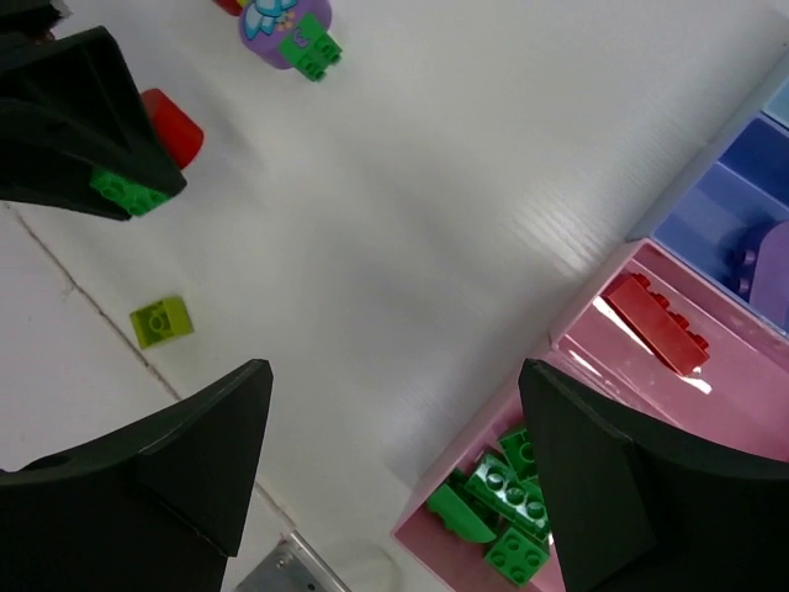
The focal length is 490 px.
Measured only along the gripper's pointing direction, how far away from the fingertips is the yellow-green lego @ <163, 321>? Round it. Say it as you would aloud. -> Six inches.
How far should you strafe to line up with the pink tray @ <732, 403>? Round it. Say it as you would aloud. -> Eight inches to the right.
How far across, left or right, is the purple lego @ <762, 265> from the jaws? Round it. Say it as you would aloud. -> Eight inches to the right.
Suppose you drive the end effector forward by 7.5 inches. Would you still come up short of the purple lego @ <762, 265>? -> No.
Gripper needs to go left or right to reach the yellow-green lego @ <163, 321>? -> Left.
